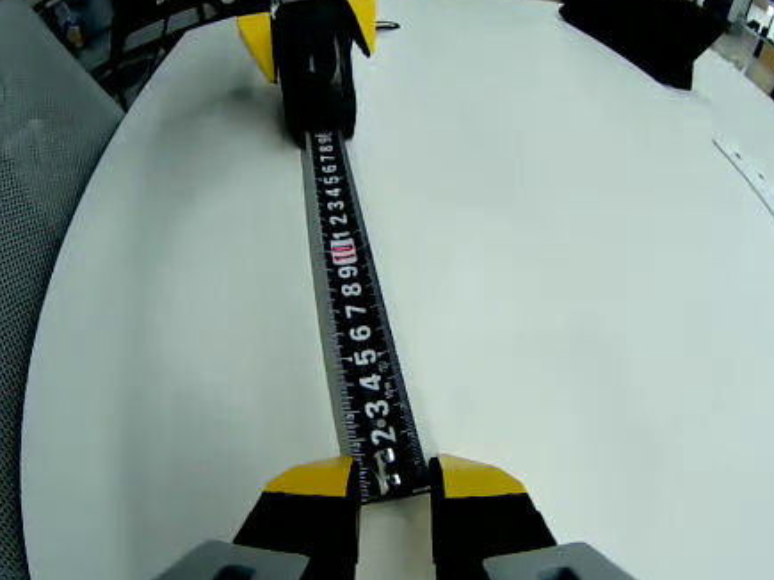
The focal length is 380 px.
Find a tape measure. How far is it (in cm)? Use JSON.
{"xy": [367, 388], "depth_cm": 13.4}
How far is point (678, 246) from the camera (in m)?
0.182
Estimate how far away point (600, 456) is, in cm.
12.3
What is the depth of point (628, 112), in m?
0.270
